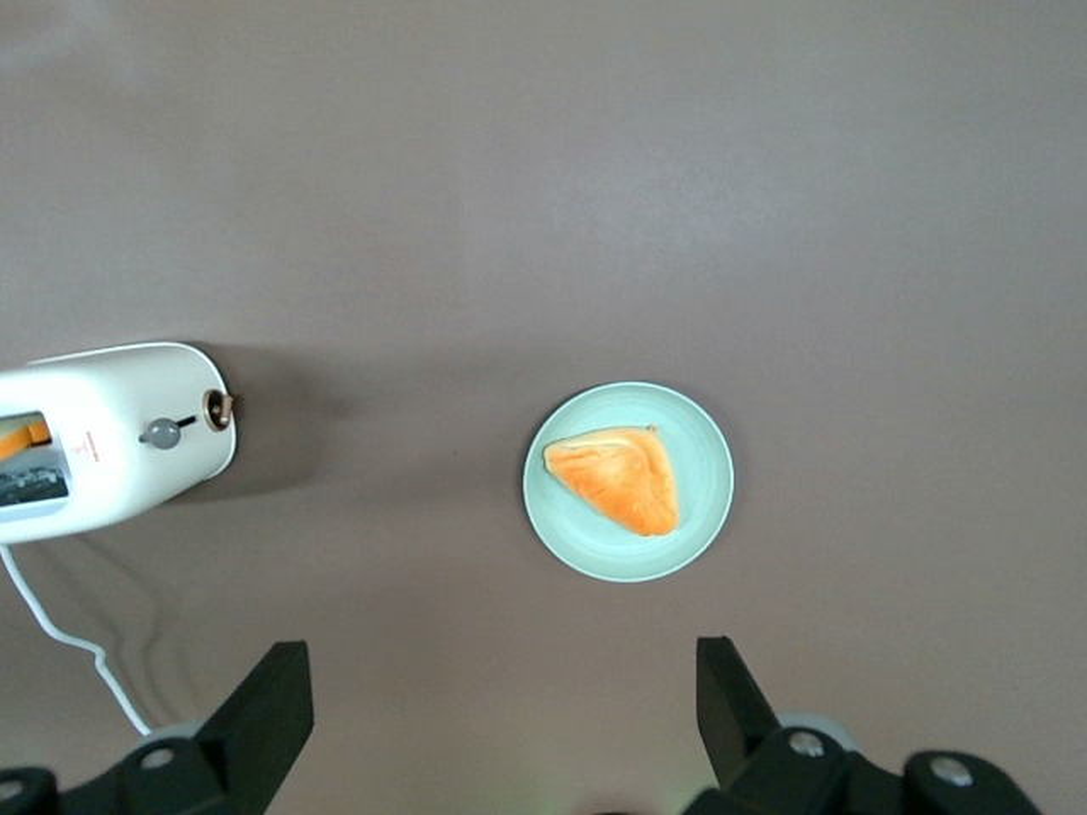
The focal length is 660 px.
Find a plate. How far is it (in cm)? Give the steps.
Pixel: (583, 539)
Edges: (523, 482), (732, 482)
Size in the image = 732 - 523 = 209 px
Actual size ≈ 20.0 cm
Depth = focal length × actual size / size in the image = 660 × 20.0 / 209 = 63.2 cm
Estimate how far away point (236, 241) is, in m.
0.602
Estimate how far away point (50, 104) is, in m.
0.580
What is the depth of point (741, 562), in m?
0.657
